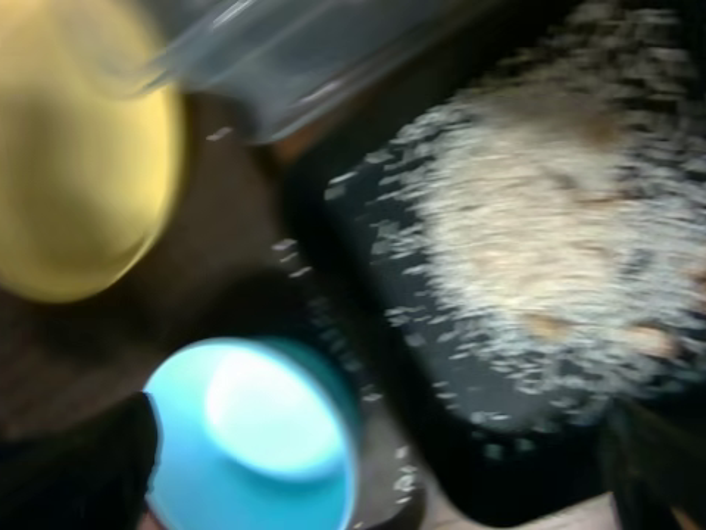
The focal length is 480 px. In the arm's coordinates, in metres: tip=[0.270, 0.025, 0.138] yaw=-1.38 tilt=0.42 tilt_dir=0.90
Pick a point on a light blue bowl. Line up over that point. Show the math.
Light blue bowl: pixel (255, 471)
Going straight down, the gripper lands at: (459, 302)
Error right in the picture ≈ -0.116 m
Error up in the picture ≈ -0.109 m
Picture right, in the arm's axes = (cos(yaw), sin(yaw)) = (cos(-1.38), sin(-1.38)) = (0.190, -0.982)
Picture up, in the arm's axes = (-sin(yaw), cos(yaw)) = (0.982, 0.190)
Move = error right · picture right + error up · picture up = -0.116 · (0.190, -0.982) + (-0.109) · (0.982, 0.190) = (-0.129, 0.093) m
Target = tip + move = (0.270, 0.025) + (-0.129, 0.093) = (0.141, 0.118) m
Length of the move = √((-0.129)² + 0.093²) = 0.159 m
Lined up before the move (within 0.02 m)? 0.159 ≥ 0.02, so no
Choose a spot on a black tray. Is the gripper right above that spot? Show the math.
Black tray: pixel (511, 488)
Going straight down, the gripper lands at: (459, 302)
Error right in the picture ≈ 0.029 m
Error up in the picture ≈ -0.083 m
Picture right, in the arm's axes = (cos(yaw), sin(yaw)) = (cos(-1.38), sin(-1.38)) = (0.190, -0.982)
Picture up, in the arm's axes = (-sin(yaw), cos(yaw)) = (0.982, 0.190)
Move = error right · picture right + error up · picture up = 0.029 · (0.190, -0.982) + (-0.083) · (0.982, 0.190) = (-0.076, -0.044) m
Target = tip + move = (0.270, 0.025) + (-0.076, -0.044) = (0.194, -0.019) m
Length of the move = √((-0.076)² + (-0.044)²) = 0.088 m
Lined up (within 0.02 m)? 0.088 ≥ 0.02, so no
